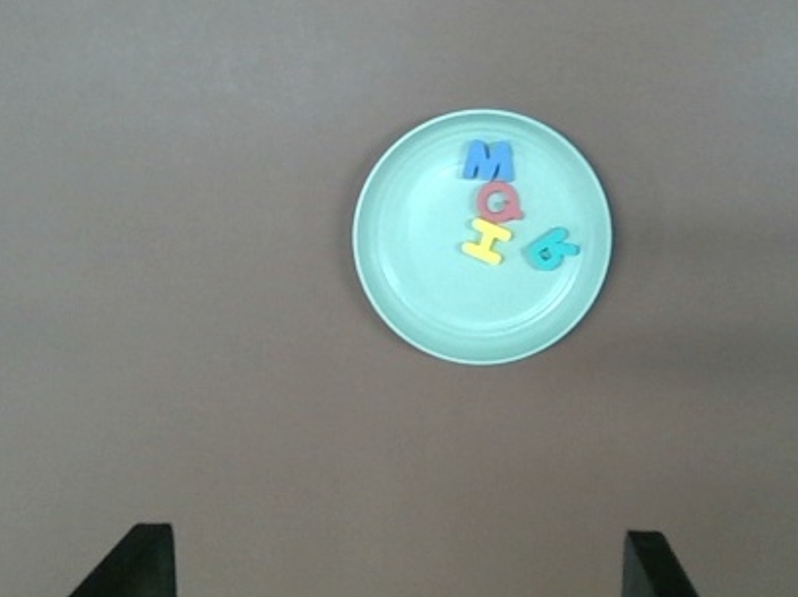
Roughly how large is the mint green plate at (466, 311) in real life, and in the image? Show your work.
Physical size ~ 20.0 cm
Opposite edges: (352, 237), (610, 237)
Size in the image = 610 - 352 = 258 px
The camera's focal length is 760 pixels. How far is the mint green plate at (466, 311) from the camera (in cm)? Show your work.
Distance from the camera = focal length * physical size / size in the image = 760 * 20.0 / 258 = 58.9 cm
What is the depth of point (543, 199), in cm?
60.5
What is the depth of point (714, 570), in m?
0.668
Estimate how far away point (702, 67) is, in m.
0.585
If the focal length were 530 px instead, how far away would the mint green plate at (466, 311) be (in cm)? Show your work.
Distance from the camera = focal length * physical size / size in the image = 530 * 20.0 / 258 = 41.1 cm
